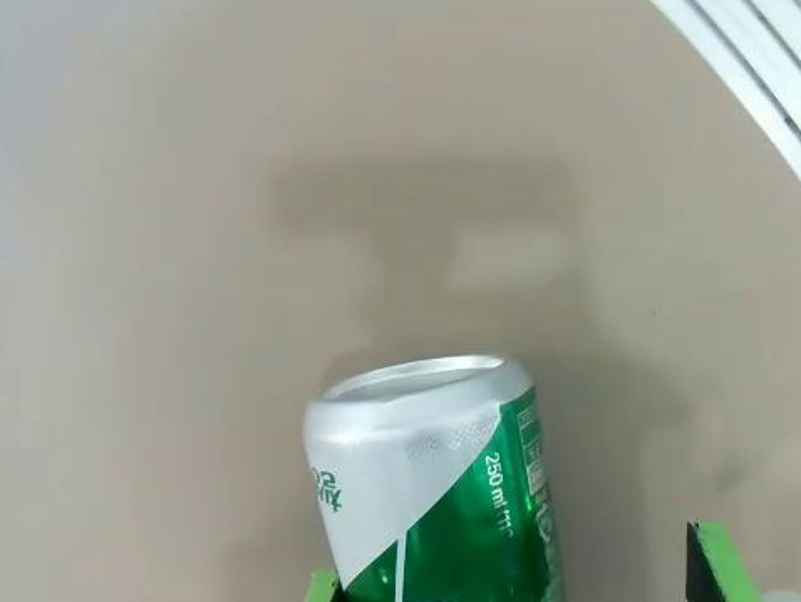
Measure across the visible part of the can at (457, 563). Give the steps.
True size: about 4.8 cm
Opposite edges: (341, 581), (556, 549)
Size in the image = sqrt((556 - 341)^2 + (581 - 549)^2) = 217 px
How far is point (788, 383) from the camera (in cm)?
15.4
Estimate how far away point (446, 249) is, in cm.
13.8
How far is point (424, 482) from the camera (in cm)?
11.4
